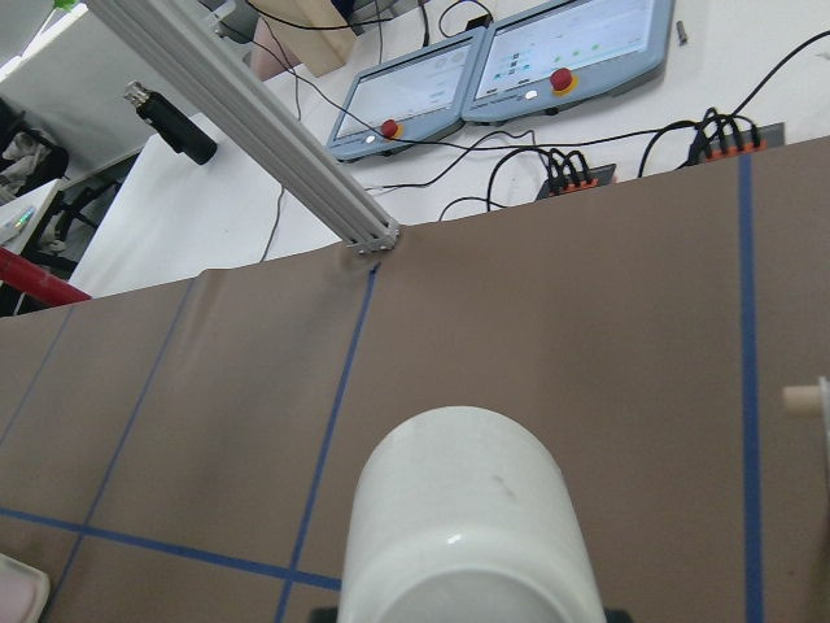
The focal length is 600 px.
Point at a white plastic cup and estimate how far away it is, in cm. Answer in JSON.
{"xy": [464, 535], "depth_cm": 12.6}
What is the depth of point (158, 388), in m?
0.870
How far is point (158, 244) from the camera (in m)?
1.375
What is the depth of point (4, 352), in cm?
130.1
